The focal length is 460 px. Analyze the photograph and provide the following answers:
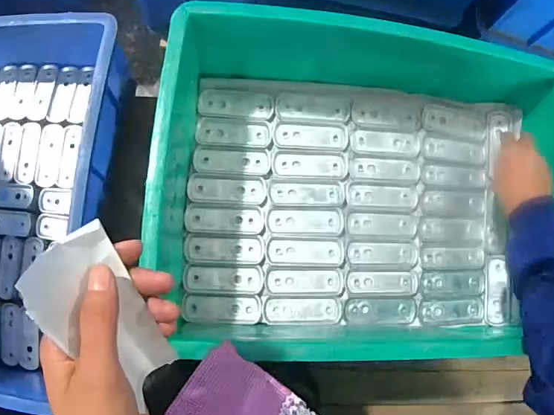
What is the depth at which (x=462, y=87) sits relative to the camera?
22.63 inches

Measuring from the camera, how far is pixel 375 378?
751 millimetres

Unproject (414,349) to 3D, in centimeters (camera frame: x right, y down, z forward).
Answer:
(12.8, 13.3, 40.3)

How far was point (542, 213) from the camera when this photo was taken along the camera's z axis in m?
0.397

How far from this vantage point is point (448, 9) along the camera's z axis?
622 millimetres

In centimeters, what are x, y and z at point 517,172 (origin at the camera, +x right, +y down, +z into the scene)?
(27.1, -4.3, 47.1)

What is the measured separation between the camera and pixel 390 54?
523mm

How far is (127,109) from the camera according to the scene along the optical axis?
700 millimetres

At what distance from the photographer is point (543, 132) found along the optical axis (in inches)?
20.66

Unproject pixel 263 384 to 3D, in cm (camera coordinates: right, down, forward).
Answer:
(-1.3, 14.7, 36.5)

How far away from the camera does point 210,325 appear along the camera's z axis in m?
0.533

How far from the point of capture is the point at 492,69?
0.511 meters
